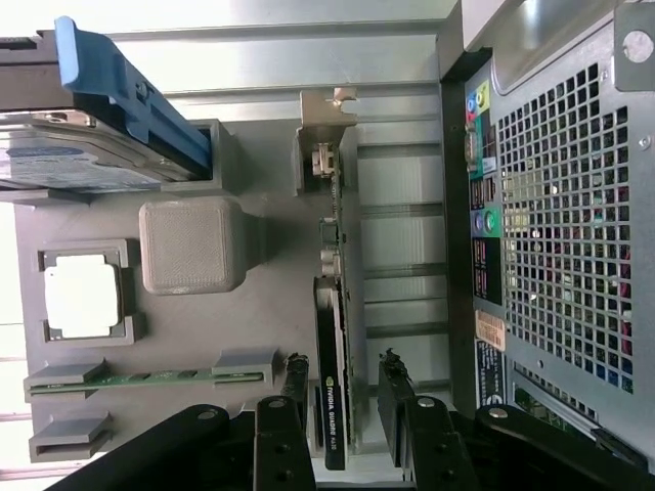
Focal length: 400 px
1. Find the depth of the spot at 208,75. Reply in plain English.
From where the picture was taken, the spot at 208,75 is about 25.9 centimeters away.
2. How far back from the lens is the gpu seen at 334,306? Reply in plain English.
In camera coordinates, the gpu seen at 334,306 has a depth of 18.5 centimeters.
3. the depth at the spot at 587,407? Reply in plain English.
The estimated depth of the spot at 587,407 from the camera is 14.9 centimeters.
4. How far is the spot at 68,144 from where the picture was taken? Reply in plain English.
From where the picture was taken, the spot at 68,144 is about 13.3 centimeters away.
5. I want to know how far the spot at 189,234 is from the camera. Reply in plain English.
As far as I can tell, the spot at 189,234 is 11.7 centimeters from the camera.
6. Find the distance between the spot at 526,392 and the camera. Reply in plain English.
The camera sees the spot at 526,392 at a depth of 22.6 centimeters.
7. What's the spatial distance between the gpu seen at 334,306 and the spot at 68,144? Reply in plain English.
Measured point to point, the gpu seen at 334,306 and the spot at 68,144 are 12.0 centimeters apart.
